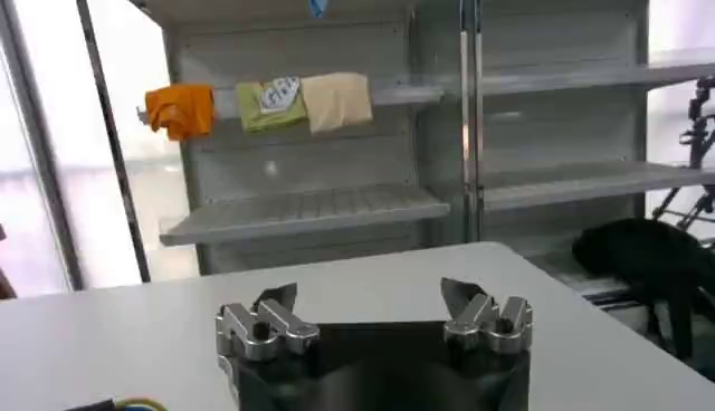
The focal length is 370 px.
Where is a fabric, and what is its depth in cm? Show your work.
Location: (336, 93)
Opposite edges: (307, 106), (368, 96)
Span in pixels = sqrt((368 - 307)^2 + (106 - 96)^2) = 62 px
Physical span ≈ 18.4 cm
Distance from the camera = focal length * physical span / span in pixels = 370 * 18.4 / 62 = 109.8 cm
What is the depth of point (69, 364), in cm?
39.7
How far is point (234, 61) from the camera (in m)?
1.411
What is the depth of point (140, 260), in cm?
102.3
